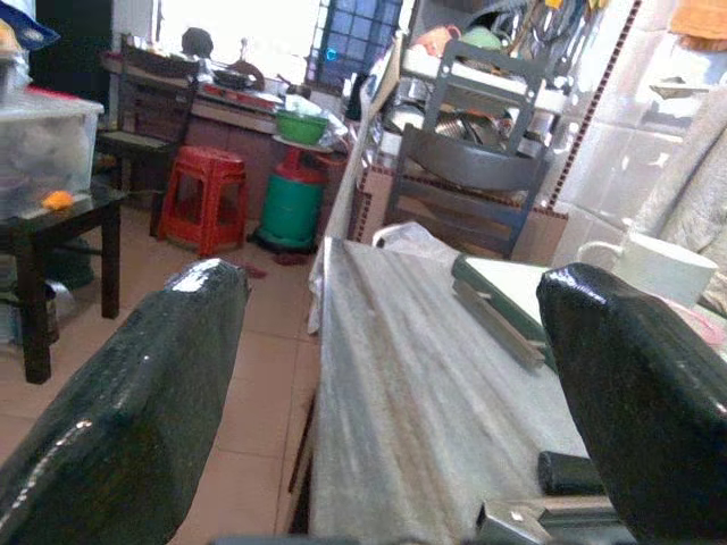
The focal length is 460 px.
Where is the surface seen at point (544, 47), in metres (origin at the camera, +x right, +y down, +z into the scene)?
(0.501, -0.614, 1.293)

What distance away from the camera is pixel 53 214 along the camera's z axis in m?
1.10

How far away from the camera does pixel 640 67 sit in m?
1.15

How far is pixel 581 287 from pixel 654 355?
23mm

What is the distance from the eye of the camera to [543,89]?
1.21 m

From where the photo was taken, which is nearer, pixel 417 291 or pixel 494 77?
pixel 417 291

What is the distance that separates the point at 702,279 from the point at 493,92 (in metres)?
0.87

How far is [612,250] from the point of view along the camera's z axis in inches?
20.81

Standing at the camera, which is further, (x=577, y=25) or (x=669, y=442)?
(x=577, y=25)

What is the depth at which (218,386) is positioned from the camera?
3.40 inches

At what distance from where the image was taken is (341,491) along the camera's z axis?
22.3cm

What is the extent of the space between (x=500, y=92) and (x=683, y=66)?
393mm

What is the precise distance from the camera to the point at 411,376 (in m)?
0.33

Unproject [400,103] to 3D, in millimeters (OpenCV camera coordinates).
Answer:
(94, -440, 1254)

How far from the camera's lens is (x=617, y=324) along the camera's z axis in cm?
7.4

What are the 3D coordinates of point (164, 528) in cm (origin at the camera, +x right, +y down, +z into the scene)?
(-3.0, 3.9, 6.8)

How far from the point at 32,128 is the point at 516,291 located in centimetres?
110.8

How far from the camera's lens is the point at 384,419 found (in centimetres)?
27.9

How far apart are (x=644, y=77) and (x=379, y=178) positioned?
2.258 feet

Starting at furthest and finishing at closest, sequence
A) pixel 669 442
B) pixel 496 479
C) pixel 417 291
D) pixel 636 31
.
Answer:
pixel 636 31, pixel 417 291, pixel 496 479, pixel 669 442

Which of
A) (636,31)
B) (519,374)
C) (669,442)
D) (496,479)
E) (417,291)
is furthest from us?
(636,31)
